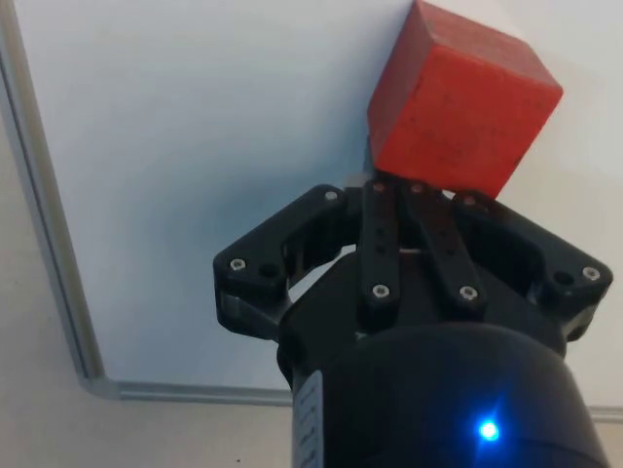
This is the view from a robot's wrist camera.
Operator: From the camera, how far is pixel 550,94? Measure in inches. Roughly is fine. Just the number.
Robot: 7
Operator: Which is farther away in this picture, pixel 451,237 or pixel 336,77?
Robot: pixel 336,77
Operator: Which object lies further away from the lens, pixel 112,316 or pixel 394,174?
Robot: pixel 112,316
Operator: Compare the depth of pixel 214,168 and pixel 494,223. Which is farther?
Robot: pixel 214,168
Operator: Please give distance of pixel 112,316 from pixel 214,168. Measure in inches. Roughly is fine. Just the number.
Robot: 5
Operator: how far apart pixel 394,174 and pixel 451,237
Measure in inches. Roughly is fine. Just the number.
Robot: 2
